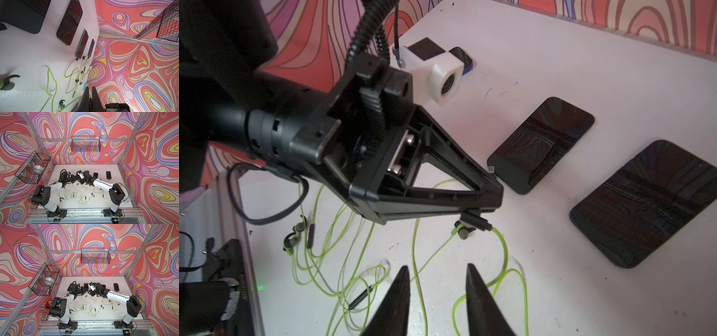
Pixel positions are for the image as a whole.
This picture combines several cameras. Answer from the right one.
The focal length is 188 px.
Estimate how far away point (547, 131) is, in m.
0.277
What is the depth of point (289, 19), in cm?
39.1
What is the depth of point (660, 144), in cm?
23.3
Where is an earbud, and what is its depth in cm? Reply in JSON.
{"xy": [462, 234], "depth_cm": 24.2}
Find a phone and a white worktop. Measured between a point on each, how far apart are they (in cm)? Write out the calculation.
Phone: at (539, 146), depth ≈ 27.2 cm
White worktop: at (587, 58), depth ≈ 31.8 cm
Offset across the image ≈ 17.9 cm
Depth offset = 31.8 − 27.2 = 4.6 cm
Total distance = √(offset across the image² + depth offset²) = √(17.9² + 4.6²) = 18.5 cm
